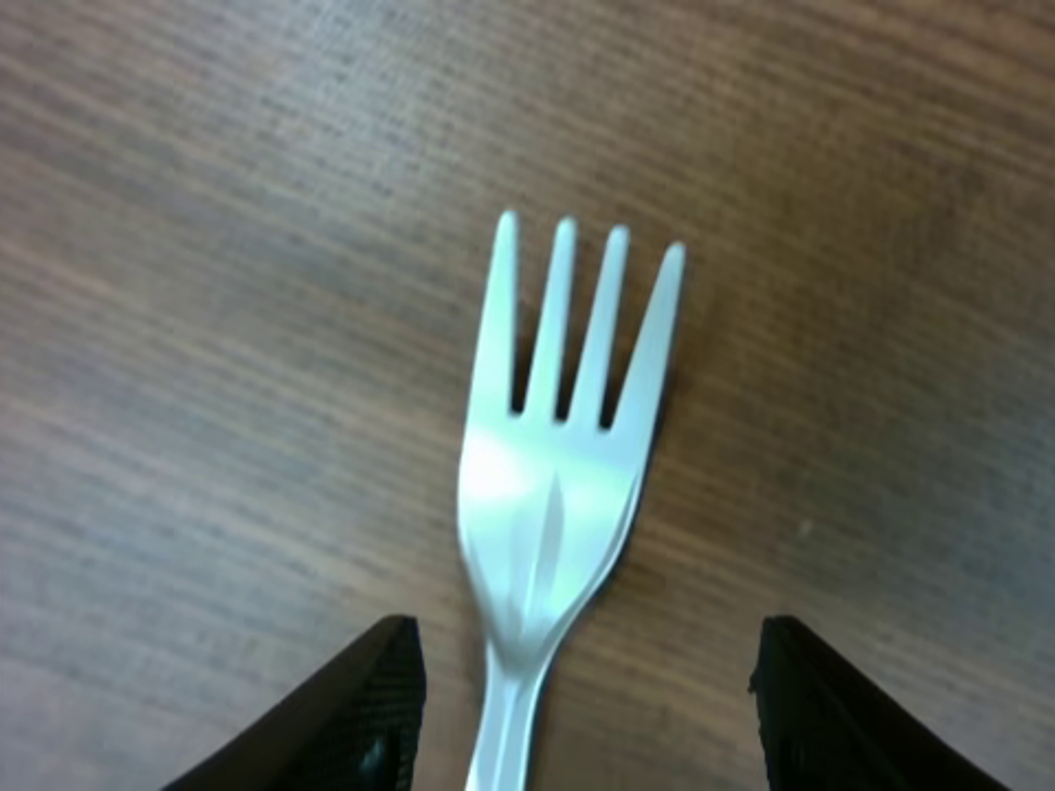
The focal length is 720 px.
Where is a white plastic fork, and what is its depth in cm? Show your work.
Pixel: (548, 471)
Edge pixels: (458, 494), (629, 522)
Size in the image = sqrt((629 - 458)^2 + (522 - 494)^2) = 173 px
True size ≈ 2.6 cm
Depth = focal length * true size / size in the image = 720 * 2.6 / 173 = 10.8 cm
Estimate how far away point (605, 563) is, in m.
0.109
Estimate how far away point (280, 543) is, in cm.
11.3
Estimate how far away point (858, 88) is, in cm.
9.5
